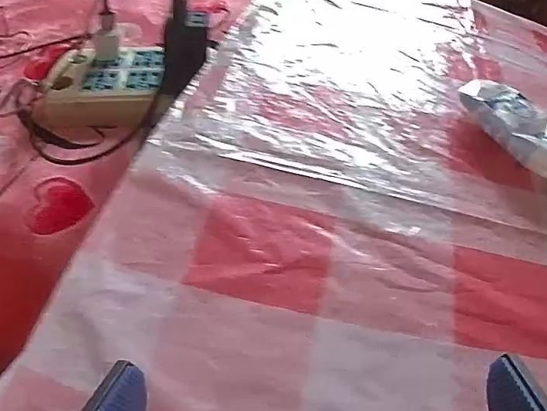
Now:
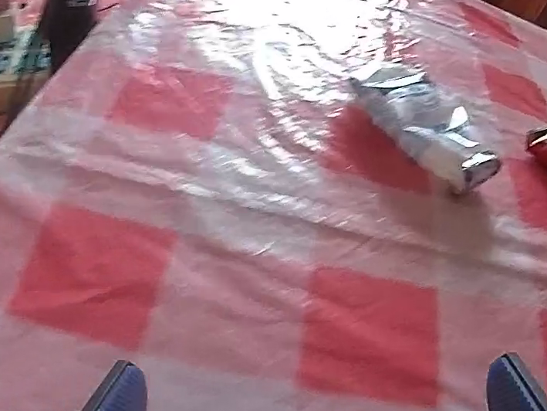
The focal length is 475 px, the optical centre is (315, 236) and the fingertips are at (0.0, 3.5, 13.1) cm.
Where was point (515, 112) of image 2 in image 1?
out of view
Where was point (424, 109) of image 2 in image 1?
[525, 120]
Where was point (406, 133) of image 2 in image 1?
[516, 138]
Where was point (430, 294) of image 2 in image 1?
out of view
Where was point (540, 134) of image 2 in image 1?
out of view
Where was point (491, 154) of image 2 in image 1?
out of view
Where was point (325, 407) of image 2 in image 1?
[478, 360]
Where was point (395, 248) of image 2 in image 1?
[516, 233]
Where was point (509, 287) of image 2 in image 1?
out of view
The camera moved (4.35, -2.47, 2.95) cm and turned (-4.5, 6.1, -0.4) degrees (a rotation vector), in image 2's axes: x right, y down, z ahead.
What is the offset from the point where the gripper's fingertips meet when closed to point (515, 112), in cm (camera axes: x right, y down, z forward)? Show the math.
Match in image 1: out of view, so can't triangulate
Depth ≈ 31.6 cm
Right of the camera ≈ 14.6 cm
Down from the camera ≈ -9.0 cm
From the fingertips = (right, down, depth) - fingertips = (14.6, -9.0, 31.6) - (0.0, 3.5, 13.1) = (14.6, -12.5, 18.5) cm
Would the fingertips close on that exact spot? no
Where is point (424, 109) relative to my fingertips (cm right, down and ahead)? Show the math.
Match in image 1: (525, 120)
Lens distortion: too large to triangulate
Depth ≈ 24.6 cm
Right of the camera ≈ 5.9 cm
Down from the camera ≈ -6.9 cm
From the fingertips = (right, down, depth) - fingertips = (5.9, -6.9, 24.6) - (0.0, 3.5, 13.1) = (5.9, -10.4, 11.5) cm
Would the fingertips close on that exact spot? no
